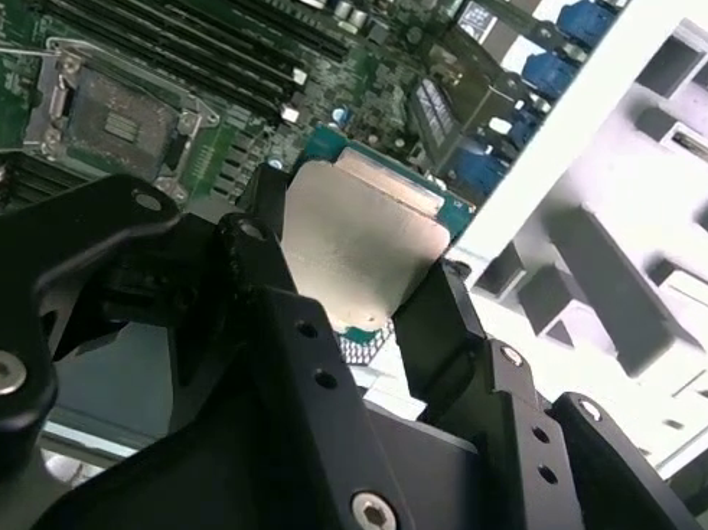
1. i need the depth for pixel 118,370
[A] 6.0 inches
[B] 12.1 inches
[B]
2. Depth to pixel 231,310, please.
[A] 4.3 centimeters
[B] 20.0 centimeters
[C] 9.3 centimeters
[C]
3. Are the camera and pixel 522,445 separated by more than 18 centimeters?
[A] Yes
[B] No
[B]
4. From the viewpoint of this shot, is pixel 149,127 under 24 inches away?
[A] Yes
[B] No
[A]
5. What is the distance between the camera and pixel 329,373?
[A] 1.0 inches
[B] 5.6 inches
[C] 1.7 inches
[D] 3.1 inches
[D]
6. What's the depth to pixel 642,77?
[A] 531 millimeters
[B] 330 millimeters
[B]
